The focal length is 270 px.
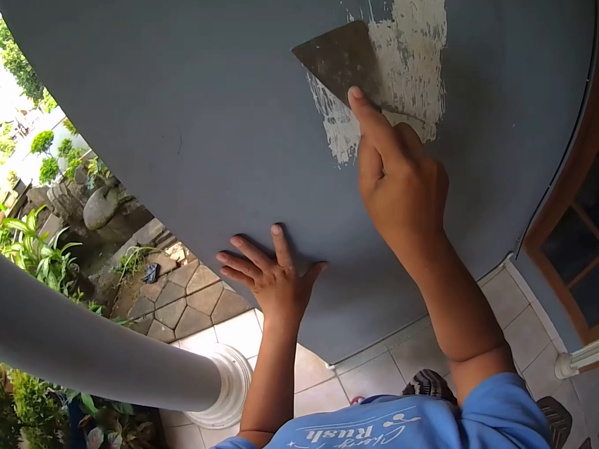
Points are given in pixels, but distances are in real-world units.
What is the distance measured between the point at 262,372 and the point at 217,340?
4.247 feet

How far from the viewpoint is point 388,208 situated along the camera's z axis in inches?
8.40

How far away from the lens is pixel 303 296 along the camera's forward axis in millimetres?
395

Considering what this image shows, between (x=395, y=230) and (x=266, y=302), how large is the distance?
0.761ft

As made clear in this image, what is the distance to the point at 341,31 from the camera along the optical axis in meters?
0.189

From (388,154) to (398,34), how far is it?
13.8 cm

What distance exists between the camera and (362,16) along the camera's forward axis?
184 millimetres

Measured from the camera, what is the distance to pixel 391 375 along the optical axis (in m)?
1.189

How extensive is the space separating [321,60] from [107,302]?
2371 mm

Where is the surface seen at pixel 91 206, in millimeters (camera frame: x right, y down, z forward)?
(-2461, -212, 2502)

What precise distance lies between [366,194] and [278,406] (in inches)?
13.43

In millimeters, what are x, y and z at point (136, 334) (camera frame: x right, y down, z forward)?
(-633, 437, 855)

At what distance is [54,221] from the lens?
7.289 ft

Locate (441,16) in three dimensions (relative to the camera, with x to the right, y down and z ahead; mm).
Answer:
(160, -223, 198)

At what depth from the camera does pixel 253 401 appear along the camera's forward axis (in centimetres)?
35.0

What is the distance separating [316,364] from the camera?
129.5 cm

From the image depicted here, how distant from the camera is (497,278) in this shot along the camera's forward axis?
4.156ft
